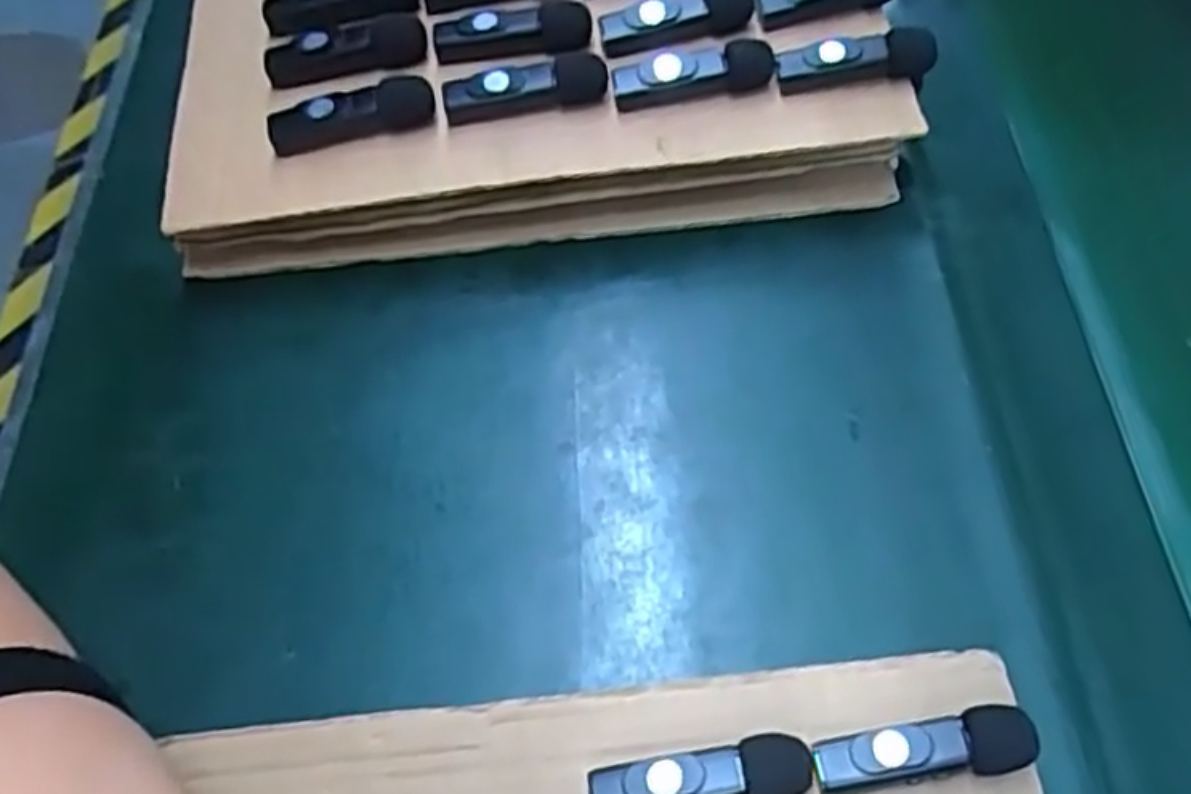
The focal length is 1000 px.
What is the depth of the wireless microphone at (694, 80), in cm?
39.8
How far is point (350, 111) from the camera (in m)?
0.388
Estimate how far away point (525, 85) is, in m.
0.390
